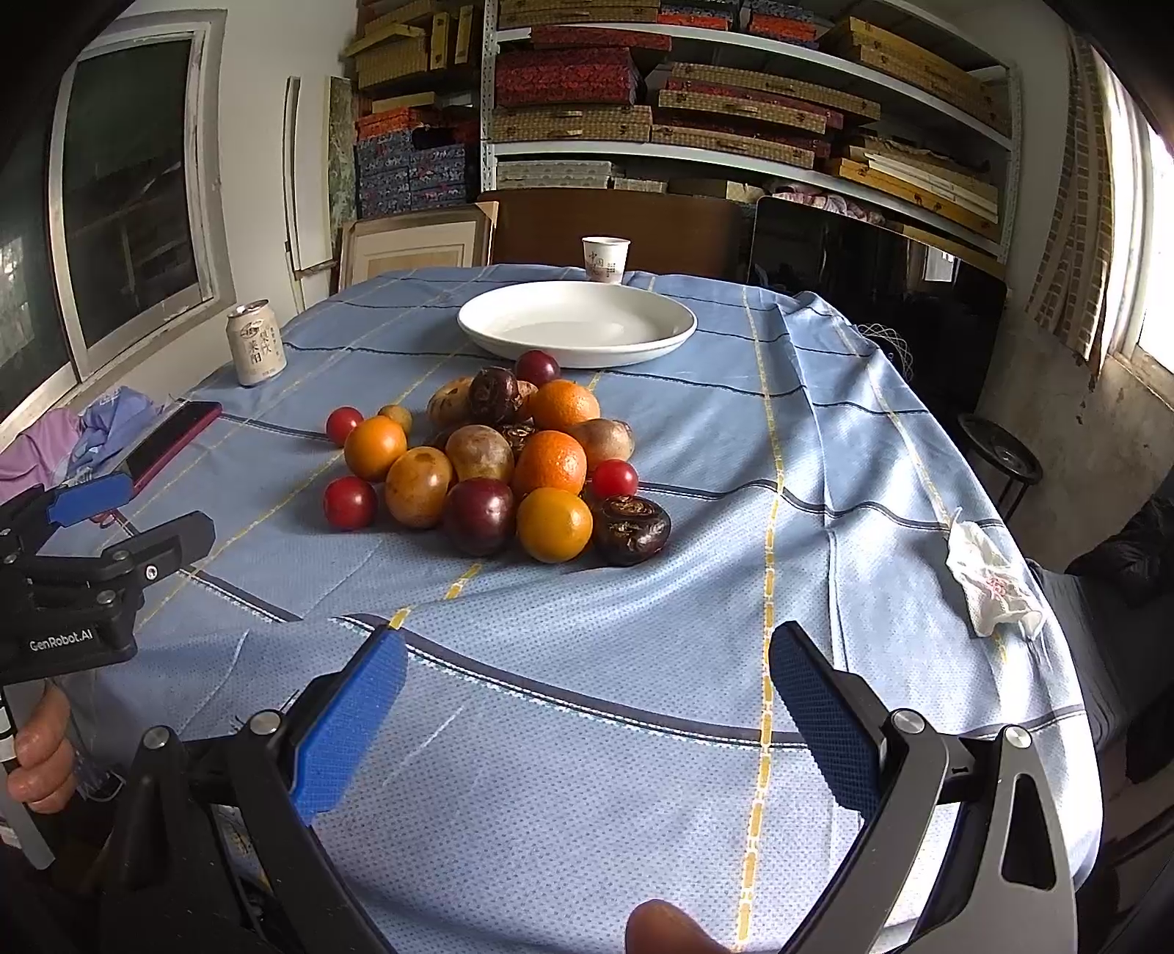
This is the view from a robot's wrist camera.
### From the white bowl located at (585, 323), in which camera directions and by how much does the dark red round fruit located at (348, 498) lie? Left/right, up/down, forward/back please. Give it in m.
0.129 m to the left / 0.212 m down / 0.288 m back

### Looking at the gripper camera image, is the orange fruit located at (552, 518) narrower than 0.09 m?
Yes

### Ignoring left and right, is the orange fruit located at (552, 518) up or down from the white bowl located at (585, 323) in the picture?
Down

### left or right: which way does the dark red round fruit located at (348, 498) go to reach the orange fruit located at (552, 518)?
Right

